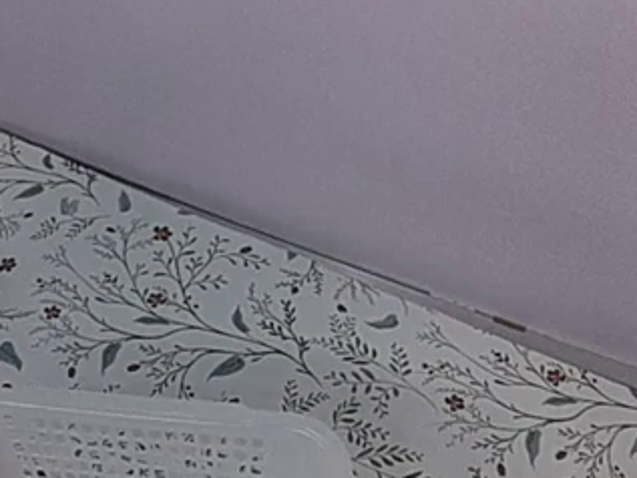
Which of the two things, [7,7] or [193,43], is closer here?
[193,43]

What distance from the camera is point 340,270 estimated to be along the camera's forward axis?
1.994 feet

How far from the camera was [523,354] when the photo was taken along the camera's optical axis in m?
0.55

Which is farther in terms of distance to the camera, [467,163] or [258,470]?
[467,163]

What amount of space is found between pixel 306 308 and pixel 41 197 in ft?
0.94

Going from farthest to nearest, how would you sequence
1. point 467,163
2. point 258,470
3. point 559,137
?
point 467,163 → point 559,137 → point 258,470

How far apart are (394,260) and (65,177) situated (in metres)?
0.34

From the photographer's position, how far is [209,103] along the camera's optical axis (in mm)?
553

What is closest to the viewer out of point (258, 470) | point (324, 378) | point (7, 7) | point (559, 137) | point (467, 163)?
point (258, 470)

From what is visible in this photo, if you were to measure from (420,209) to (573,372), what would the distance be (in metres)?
0.19

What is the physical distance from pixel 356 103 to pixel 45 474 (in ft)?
1.13

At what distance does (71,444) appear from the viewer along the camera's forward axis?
0.40 m

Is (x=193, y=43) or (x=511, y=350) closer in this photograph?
(x=193, y=43)

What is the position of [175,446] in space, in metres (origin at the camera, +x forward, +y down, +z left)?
(0.396, 0.127, 0.084)

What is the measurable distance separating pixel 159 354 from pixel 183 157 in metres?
0.19

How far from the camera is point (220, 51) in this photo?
509 millimetres

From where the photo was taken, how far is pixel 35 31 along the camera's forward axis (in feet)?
1.88

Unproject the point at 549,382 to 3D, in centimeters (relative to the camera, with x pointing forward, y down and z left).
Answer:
(53.6, 11.8, -19.1)

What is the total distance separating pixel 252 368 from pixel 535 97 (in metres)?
0.29

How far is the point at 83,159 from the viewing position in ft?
2.22

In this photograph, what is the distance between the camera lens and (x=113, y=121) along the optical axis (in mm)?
619

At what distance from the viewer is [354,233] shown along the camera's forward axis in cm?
59.2

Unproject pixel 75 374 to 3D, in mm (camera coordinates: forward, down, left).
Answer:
(510, 109, 189)
